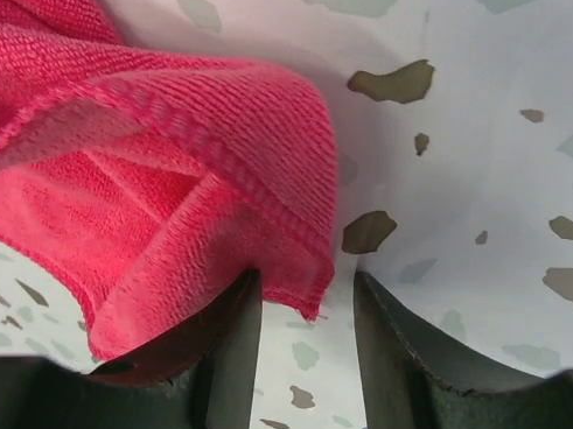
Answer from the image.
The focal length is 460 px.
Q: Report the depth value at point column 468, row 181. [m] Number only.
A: 0.115
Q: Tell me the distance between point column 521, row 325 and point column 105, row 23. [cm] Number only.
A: 14.6
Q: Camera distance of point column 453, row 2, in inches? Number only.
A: 3.6
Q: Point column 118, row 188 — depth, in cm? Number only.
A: 14.4
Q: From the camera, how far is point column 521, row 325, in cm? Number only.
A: 14.2
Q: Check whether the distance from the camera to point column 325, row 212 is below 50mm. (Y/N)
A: N.
